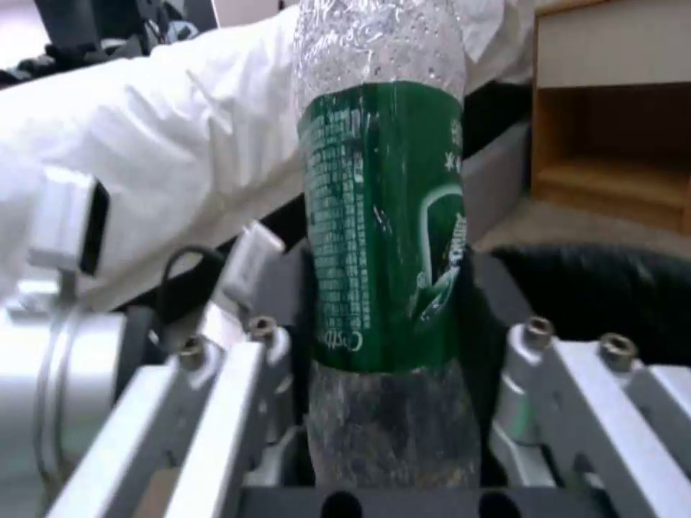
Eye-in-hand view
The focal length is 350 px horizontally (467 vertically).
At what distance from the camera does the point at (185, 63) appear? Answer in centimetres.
Approx. 59.9cm
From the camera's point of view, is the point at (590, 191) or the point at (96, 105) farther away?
The point at (590, 191)
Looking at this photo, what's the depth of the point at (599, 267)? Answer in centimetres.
Approx. 21.3cm
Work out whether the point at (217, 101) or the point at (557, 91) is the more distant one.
The point at (557, 91)
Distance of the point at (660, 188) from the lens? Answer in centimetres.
Approx. 90.1cm
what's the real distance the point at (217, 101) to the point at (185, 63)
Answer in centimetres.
Approx. 7.0cm
